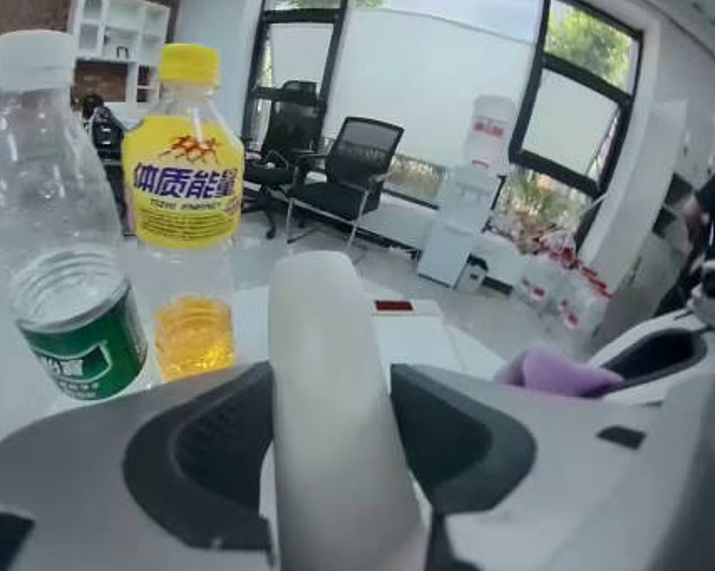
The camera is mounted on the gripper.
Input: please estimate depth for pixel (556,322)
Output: About 165.2 centimetres
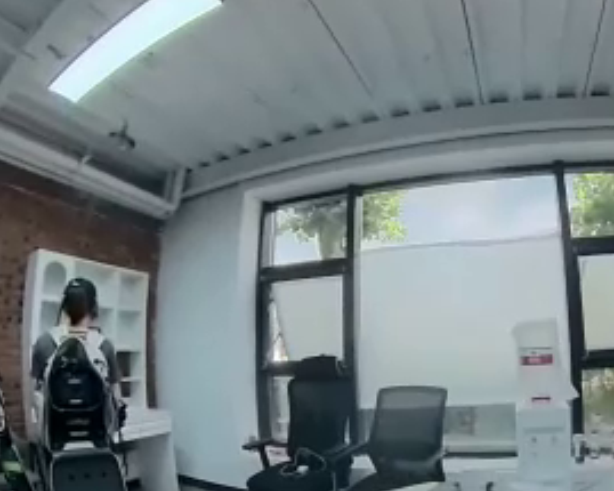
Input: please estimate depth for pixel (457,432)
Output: About 209.9 centimetres
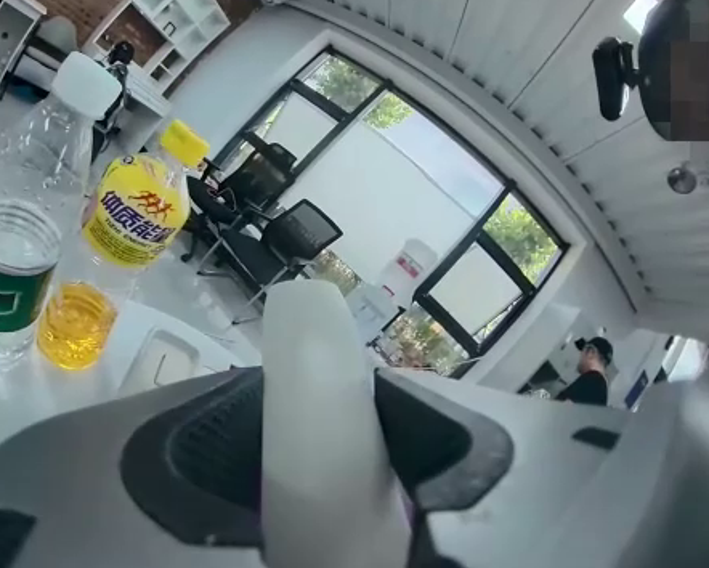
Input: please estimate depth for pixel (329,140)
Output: About 223.6 centimetres
